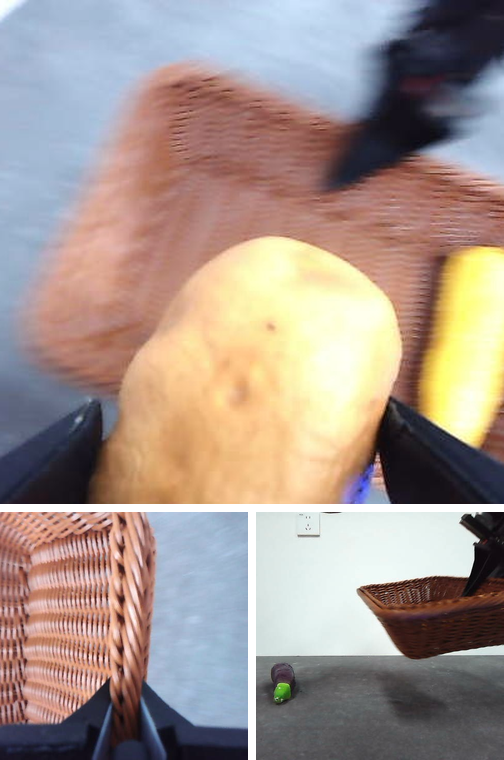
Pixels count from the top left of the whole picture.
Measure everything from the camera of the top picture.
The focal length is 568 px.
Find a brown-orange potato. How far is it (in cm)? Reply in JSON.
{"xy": [250, 414], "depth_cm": 10.2}
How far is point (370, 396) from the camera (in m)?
0.109
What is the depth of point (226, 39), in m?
0.689
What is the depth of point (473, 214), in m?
0.458
